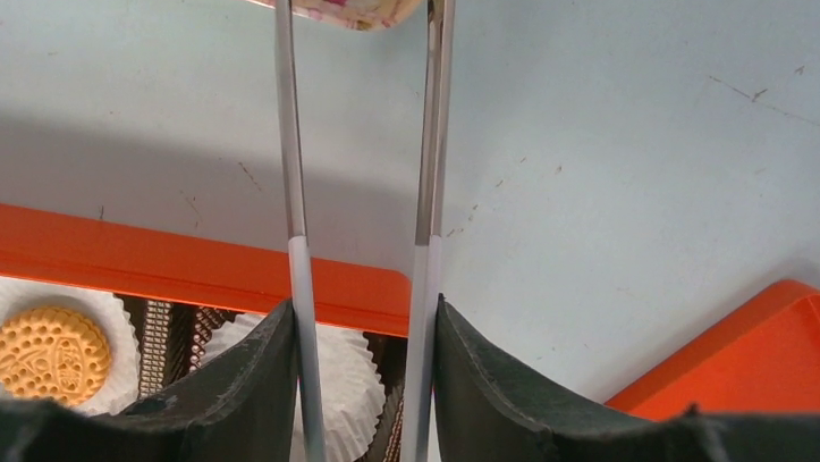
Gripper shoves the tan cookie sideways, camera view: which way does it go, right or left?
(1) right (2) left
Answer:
(2)
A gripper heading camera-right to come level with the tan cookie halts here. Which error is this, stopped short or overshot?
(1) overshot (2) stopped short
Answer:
(1)
